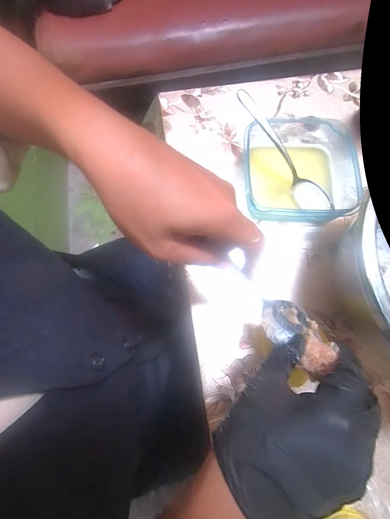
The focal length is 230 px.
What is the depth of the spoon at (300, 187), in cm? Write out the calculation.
Opposite edges: (237, 90), (331, 209)
True span parallel to the image plane: about 19.5 cm
Span in pixels = sqrt((331 - 237)^2 + (209 - 90)^2) = 152 px
Depth = focal length * true span / span in pixels = 230 * 19.5 / 152 = 29.5 cm
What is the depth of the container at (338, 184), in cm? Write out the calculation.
Opposite edges: (242, 170), (359, 170)
True span parallel to the image plane: about 15.1 cm
Span in pixels = 359 - 242 = 117 px
Depth = focal length * true span / span in pixels = 230 * 15.1 / 117 = 29.7 cm
